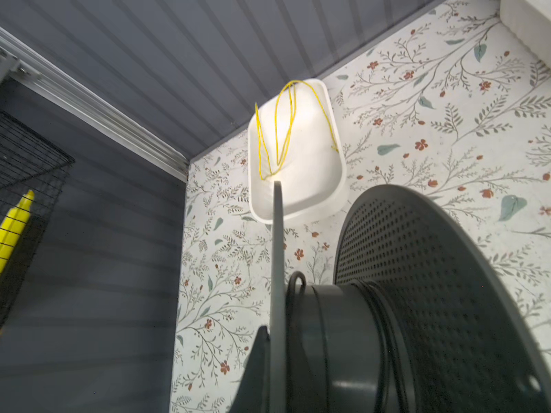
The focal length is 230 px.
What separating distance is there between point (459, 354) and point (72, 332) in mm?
504

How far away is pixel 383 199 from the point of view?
0.137 m

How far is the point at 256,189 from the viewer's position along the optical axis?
1.321 ft

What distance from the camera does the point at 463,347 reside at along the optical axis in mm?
77

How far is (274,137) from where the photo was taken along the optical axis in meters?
0.483

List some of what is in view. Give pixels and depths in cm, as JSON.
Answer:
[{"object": "dark grey spool", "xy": [427, 286], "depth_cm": 9.5}]

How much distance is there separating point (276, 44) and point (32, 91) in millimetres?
470

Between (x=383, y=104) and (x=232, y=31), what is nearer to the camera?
(x=383, y=104)

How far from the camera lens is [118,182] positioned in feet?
1.707

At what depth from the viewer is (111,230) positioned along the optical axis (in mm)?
473

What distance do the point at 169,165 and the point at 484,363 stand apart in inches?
27.84

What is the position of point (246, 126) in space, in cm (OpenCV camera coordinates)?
(-7.3, -19.1, 59.3)

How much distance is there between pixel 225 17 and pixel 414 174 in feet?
1.354

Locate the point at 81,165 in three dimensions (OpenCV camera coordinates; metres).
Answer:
(-0.390, -0.077, 0.467)

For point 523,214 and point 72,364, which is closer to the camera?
point 523,214

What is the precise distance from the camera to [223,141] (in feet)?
2.024

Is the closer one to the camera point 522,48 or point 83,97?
point 522,48

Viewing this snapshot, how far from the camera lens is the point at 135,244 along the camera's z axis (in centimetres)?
50.5
